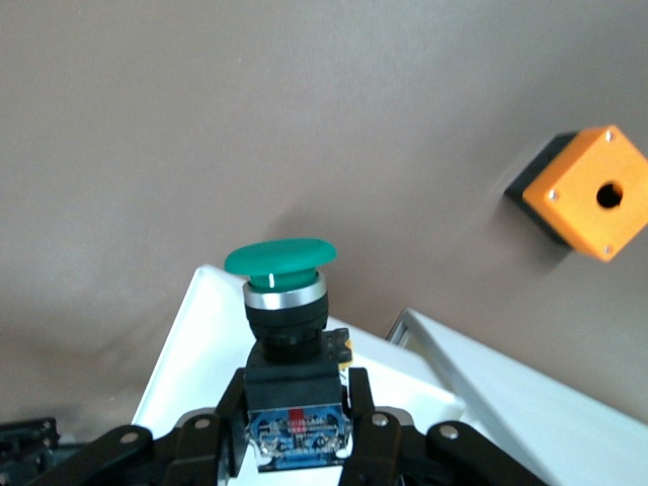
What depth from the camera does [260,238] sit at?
0.352m

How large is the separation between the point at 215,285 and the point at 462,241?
222 mm

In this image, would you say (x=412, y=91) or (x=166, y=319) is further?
(x=166, y=319)

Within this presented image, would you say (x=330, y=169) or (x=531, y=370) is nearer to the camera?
(x=330, y=169)

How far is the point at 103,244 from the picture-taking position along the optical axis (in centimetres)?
34.7

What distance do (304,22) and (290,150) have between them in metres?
0.103

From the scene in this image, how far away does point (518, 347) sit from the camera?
384 millimetres

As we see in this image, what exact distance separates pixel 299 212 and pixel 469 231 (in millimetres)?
156

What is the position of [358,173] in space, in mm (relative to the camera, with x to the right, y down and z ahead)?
(29, -62, 345)

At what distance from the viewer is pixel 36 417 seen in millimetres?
377

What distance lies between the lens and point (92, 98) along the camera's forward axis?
323mm

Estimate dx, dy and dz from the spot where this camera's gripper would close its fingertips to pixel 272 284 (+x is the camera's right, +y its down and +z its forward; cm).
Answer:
(-0.7, -4.6, -3.1)

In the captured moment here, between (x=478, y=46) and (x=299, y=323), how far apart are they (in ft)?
1.009

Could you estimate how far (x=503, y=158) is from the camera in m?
0.347

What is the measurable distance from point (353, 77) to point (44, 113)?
26.1cm

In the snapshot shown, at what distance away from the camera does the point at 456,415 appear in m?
0.228

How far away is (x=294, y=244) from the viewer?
0.145m

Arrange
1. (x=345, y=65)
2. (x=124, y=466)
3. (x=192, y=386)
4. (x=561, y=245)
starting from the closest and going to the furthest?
(x=124, y=466) → (x=192, y=386) → (x=345, y=65) → (x=561, y=245)

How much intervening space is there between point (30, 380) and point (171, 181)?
0.776 ft

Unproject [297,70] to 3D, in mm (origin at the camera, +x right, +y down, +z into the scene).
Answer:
(-24, -146, 326)

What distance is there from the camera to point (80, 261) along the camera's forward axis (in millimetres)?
349

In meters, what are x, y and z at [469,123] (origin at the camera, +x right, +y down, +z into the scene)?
(0.125, -0.106, 0.340)

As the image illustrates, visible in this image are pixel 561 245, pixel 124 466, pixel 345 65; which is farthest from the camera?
pixel 561 245

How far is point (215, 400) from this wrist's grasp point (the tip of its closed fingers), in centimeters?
16.2

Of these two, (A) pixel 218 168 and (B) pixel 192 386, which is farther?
(A) pixel 218 168

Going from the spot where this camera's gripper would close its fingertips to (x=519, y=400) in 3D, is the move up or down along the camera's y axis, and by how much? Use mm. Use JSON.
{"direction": "down", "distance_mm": 39}

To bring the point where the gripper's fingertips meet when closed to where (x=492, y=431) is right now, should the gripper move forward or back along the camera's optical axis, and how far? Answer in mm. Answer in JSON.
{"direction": "forward", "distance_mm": 30}
